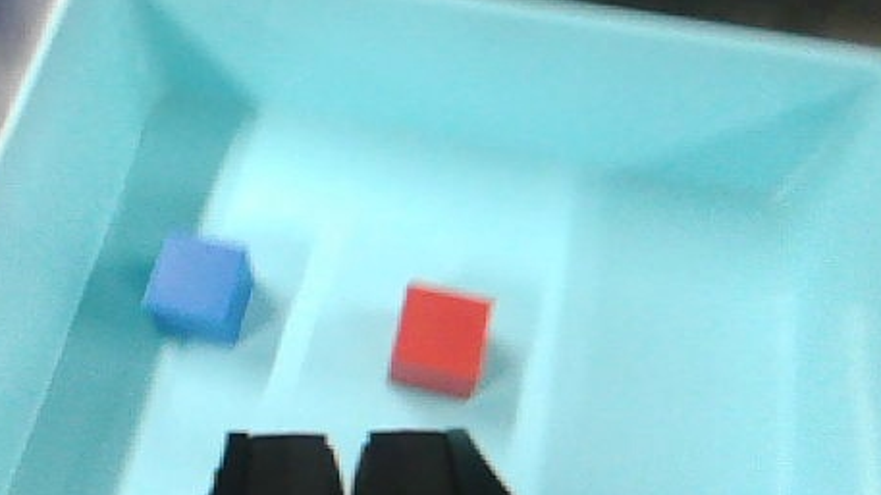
Can you estimate how wide the red cube at x=442, y=336 actually is? Tell me briefly.
Answer: It's about 0.033 m across.
What's the as-the-crow-flies distance from the red cube at x=442, y=336 to the small blue cube at x=201, y=280? Tell me briefly.
Answer: My estimate is 0.100 m.
